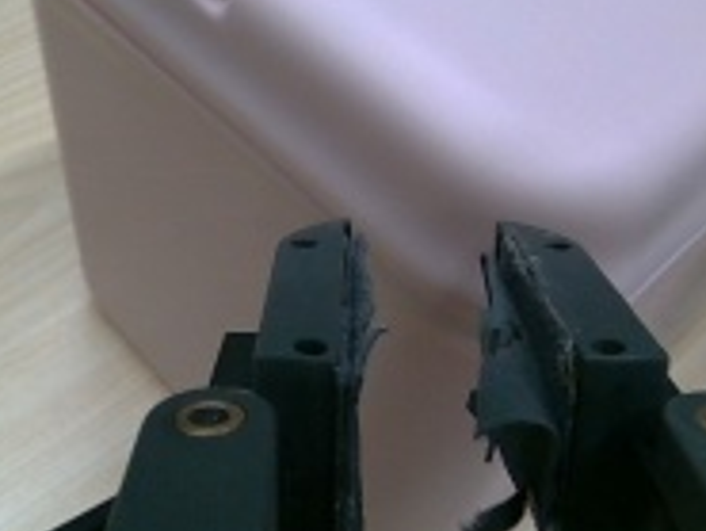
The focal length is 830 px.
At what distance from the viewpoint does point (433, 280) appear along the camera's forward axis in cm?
12.5

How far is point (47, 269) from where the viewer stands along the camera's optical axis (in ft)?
0.906

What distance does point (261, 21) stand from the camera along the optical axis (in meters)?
0.132

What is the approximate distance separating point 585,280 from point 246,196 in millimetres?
82

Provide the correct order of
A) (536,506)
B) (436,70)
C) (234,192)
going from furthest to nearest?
(234,192)
(436,70)
(536,506)

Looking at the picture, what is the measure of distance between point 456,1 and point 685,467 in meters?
0.092

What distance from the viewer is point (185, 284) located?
7.88 inches

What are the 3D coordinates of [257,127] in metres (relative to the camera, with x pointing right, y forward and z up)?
(-0.016, 0.140, 0.023)

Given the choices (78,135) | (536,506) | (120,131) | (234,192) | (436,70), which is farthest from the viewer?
(78,135)

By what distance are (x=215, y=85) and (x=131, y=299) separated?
109mm

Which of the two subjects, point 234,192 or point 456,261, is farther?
point 234,192

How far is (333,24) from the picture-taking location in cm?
12.9

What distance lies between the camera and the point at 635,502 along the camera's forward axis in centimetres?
7.8

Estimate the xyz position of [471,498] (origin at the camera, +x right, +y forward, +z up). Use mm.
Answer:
(26, 182, -51)

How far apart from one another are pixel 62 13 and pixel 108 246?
7.3cm

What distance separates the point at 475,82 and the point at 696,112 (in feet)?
0.119

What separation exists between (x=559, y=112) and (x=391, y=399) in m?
0.058

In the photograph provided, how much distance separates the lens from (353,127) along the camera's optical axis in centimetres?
12.8

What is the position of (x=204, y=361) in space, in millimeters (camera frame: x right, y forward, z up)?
(-39, 217, -25)

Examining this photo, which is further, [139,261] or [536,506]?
[139,261]

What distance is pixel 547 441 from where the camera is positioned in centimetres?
7.9

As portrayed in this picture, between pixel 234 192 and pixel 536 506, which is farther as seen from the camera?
pixel 234 192

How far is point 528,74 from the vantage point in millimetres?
128
